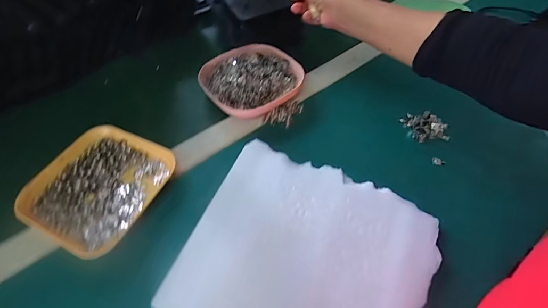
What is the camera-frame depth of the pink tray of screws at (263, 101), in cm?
52.3
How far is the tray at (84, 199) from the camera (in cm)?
42.8
